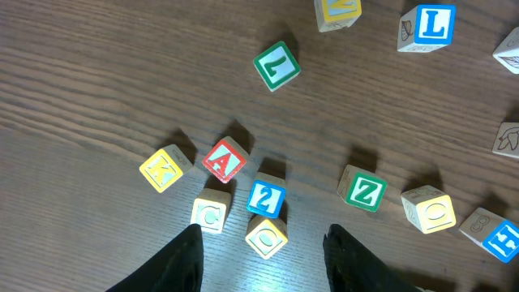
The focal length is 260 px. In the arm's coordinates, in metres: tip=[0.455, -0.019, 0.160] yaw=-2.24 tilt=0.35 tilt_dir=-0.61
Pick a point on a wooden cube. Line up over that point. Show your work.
Wooden cube: at (426, 202)
Going straight down, the gripper lands at: (264, 162)
Gap right in the picture ≈ 0.141 m
Gap up in the picture ≈ -0.027 m
Picture right, in the arm's axes = (cos(yaw), sin(yaw)) = (cos(-2.24), sin(-2.24)) = (-0.620, -0.784)
Picture up, in the arm's axes = (-sin(yaw), cos(yaw)) = (0.784, -0.620)
Move = gap right * picture right + gap up * picture up = 0.141 * (-0.620, -0.784) + (-0.027) * (0.784, -0.620) = (-0.109, -0.094) m
New position = tip + move = (0.455, -0.019) + (-0.109, -0.094) = (0.346, -0.113) m
Length of the move = sqrt((-0.109)^2 + (-0.094)^2) = 0.144 m
Lined up already (within 0.02 m)? 0.144 >= 0.02, so no
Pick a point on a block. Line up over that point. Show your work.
Block: at (426, 32)
Going straight down, the gripper lands at: (264, 162)
Gap right in the picture ≈ 0.128 m
Gap up in the picture ≈ 0.114 m
Picture right, in the arm's axes = (cos(yaw), sin(yaw)) = (cos(-2.24), sin(-2.24)) = (-0.620, -0.784)
Picture up, in the arm's axes = (-sin(yaw), cos(yaw)) = (0.784, -0.620)
Move = gap right * picture right + gap up * picture up = 0.128 * (-0.620, -0.784) + 0.114 * (0.784, -0.620) = (0.010, -0.171) m
New position = tip + move = (0.455, -0.019) + (0.010, -0.171) = (0.465, -0.190) m
Length of the move = sqrt(0.010^2 + (-0.171)^2) = 0.171 m
Lined up already (within 0.02 m)? 0.171 >= 0.02, so no
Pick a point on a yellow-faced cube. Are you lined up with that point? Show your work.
Yellow-faced cube: at (268, 235)
Going straight down, the gripper lands at: (264, 162)
Gap right in the picture ≈ 0.005 m
Gap up in the picture ≈ -0.062 m
Picture right, in the arm's axes = (cos(yaw), sin(yaw)) = (cos(-2.24), sin(-2.24)) = (-0.620, -0.784)
Picture up, in the arm's axes = (-sin(yaw), cos(yaw)) = (0.784, -0.620)
Move = gap right * picture right + gap up * picture up = 0.005 * (-0.620, -0.784) + (-0.062) * (0.784, -0.620) = (-0.052, 0.035) m
New position = tip + move = (0.455, -0.019) + (-0.052, 0.035) = (0.403, 0.016) m
Length of the move = sqrt((-0.052)^2 + 0.035^2) = 0.063 m
Lined up (within 0.02 m)? 0.063 >= 0.02, so no
